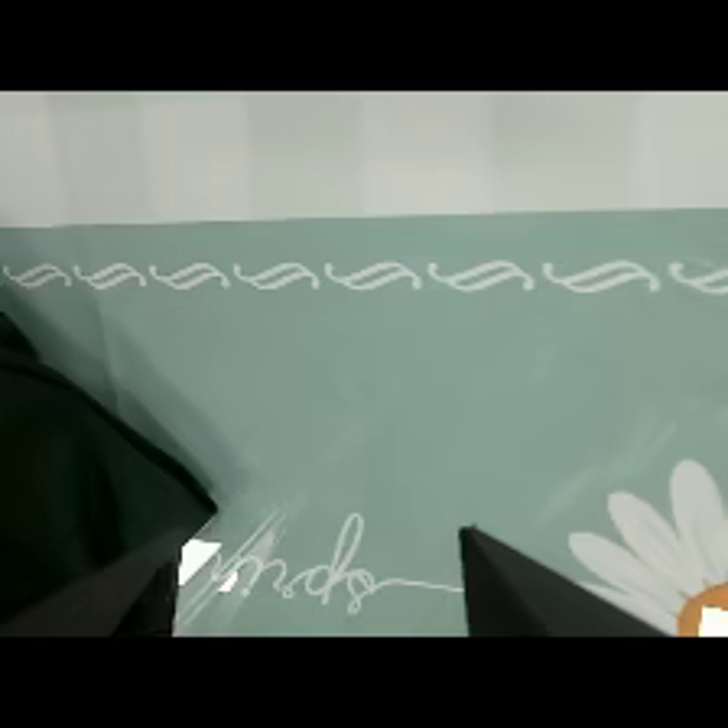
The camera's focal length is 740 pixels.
How much distance separates the camera from the spot at pixel x=92, y=612?
=> 0.140 metres
what is distance between the spot at pixel x=92, y=612 and the spot at pixel x=232, y=251
=> 0.158 metres
How far does the spot at pixel x=398, y=515 lie from the point of view of this shot?
=> 0.280 metres
Am I right that the spot at pixel x=508, y=359 is closer to the camera than the spot at pixel x=274, y=557, or not?
=> Yes
Is the spot at pixel x=570, y=333 in excess of 0.1 metres from the lens?
=> Yes
i need the depth for the spot at pixel x=232, y=251
=> 0.267 metres
What's the z-distance of the spot at pixel x=134, y=310 from the camera?
=> 0.291 metres
Compute the norm of the vector from the spot at pixel x=134, y=310 to the spot at pixel x=508, y=359.
=> 0.144 metres
